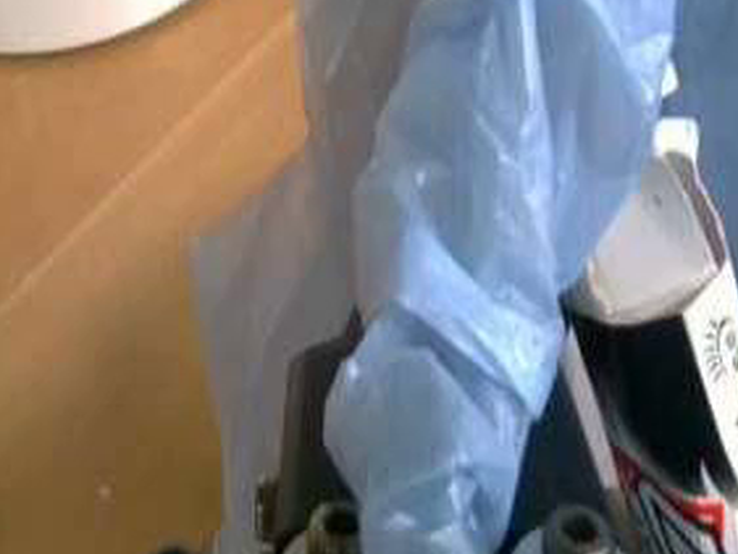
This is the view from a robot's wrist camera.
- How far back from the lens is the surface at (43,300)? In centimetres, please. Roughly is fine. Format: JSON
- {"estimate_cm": 43}
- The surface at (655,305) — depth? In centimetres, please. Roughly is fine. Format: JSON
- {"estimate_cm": 15}
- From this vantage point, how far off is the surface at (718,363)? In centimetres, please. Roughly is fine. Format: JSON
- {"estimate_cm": 15}
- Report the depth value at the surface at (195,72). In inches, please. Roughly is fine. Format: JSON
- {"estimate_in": 20}
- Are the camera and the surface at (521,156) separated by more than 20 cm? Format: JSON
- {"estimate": false}
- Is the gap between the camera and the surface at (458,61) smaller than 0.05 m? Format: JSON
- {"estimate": false}
